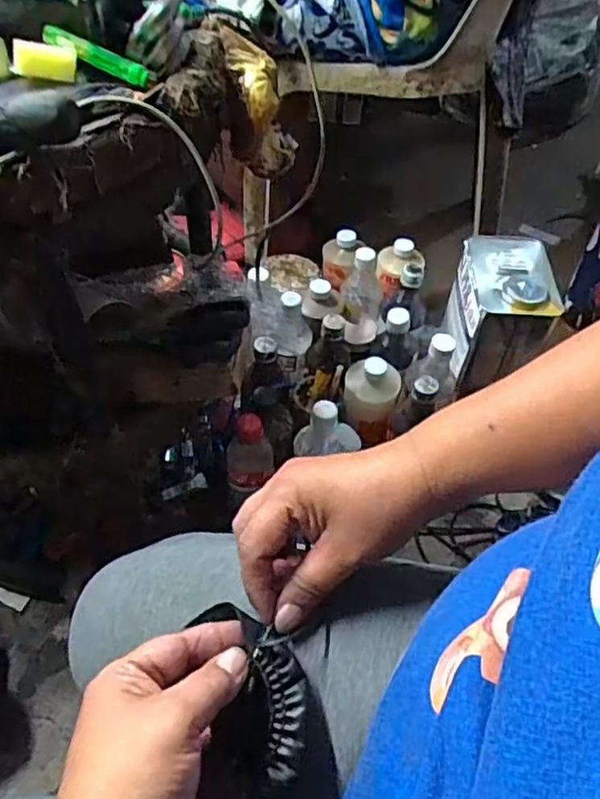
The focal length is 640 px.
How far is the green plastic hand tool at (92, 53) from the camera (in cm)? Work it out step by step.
Edge pixels: (43, 28), (154, 81)
Physical span across the line of sight ≈ 8.7 cm
Apparent span = √((154 − 43)² + (81 − 28)²) = 123 px
Depth = focal length × physical span ÷ apparent span = 640 × 8.7 ÷ 123 = 45.3 cm
